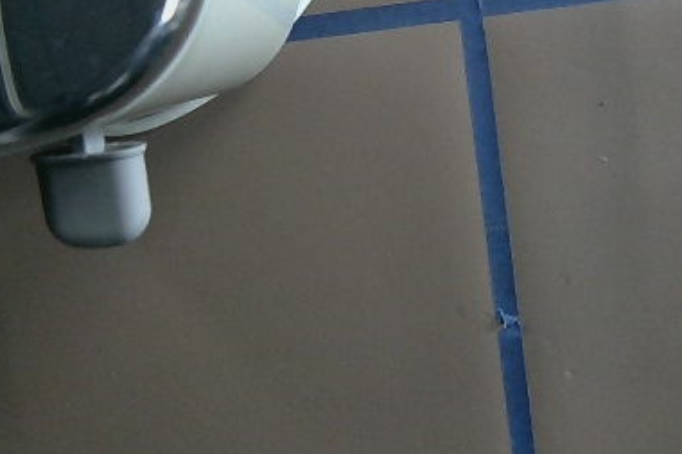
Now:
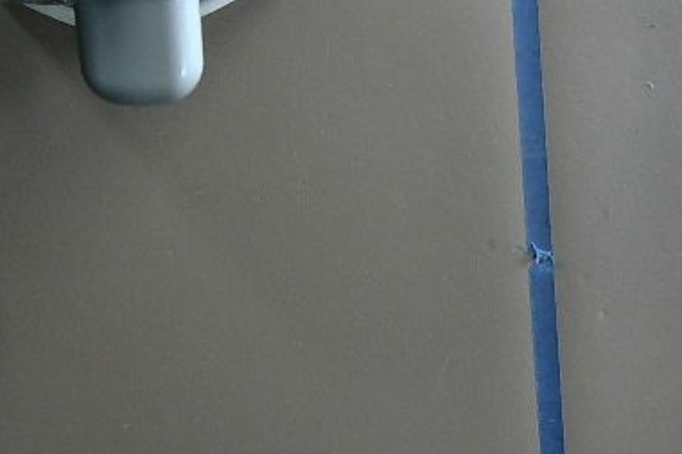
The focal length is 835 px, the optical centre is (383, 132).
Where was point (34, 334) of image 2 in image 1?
[49, 407]
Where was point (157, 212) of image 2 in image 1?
[152, 294]
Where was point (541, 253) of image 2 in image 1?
[508, 319]
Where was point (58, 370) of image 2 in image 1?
[71, 439]
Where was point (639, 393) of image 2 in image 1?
[609, 447]
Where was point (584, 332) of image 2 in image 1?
[552, 391]
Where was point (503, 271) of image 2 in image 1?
[473, 337]
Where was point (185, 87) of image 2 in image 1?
[136, 230]
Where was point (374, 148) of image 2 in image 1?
[346, 228]
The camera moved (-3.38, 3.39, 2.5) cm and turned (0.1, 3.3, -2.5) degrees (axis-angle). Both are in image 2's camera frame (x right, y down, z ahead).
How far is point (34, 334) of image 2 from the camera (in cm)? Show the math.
In image 1: (49, 407)
Lens distortion: small
Without the rotation = (49, 407) rotated by (-0.1, -3.3, 2.5) degrees = (-21, 399)
Disparity in y = 399 - 334 = 65 px
Pixels from centre = 399 - 132 = 267 px
Depth = (focal length * move down - pixels from centre * move ahead) / disparity = (835 * 3.39 - 267 * 2.5) / 65 = (2830.65 - 667.5) / 65 = 2163.15 / 65 = 33.3 cm
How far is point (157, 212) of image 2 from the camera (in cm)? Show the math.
In image 1: (152, 294)
Lens distortion: small
Without the rotation = (152, 294) rotated by (-0.1, -3.3, 2.5) degrees = (92, 287)
Disparity in y = 287 - 212 = 75 px
Pixels from centre = 287 - 132 = 155 px
Depth = (focal length * move down - pixels from centre * move ahead) / disparity = (835 * 3.39 - 155 * 2.5) / 75 = (2830.65 - 387.5) / 75 = 2443.15 / 75 = 32.6 cm
